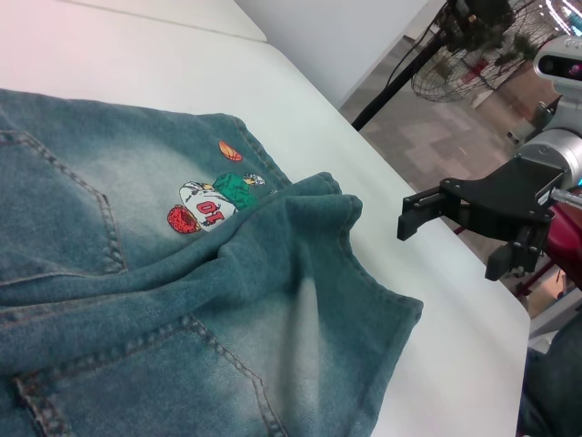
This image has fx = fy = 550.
What is the depth value of the spot at pixel [152, 146], in inches? Just the number.
Answer:
17.1
The spot at pixel [123, 277] — depth, in inches? Just the number.
Answer:
12.2
How far does the spot at pixel [306, 128] lie from the point of view of this shot, in inches? Just the number.
Answer:
28.5
what is distance of the spot at pixel [174, 76] to the camera
I need it in inches. Just the number.
Answer:
22.2
Figure out whether the spot at pixel [285, 265] or the spot at pixel [230, 339] is nearer the camera.
Answer:
spot at pixel [230, 339]
What distance is the spot at pixel [424, 131] from the camera at, in inches? Just the number.
Answer:
139.6
Find the distance between the spot at pixel [285, 265] and the spot at pixel [123, 277]. I need it in inches. Just the number.
Answer:
5.6
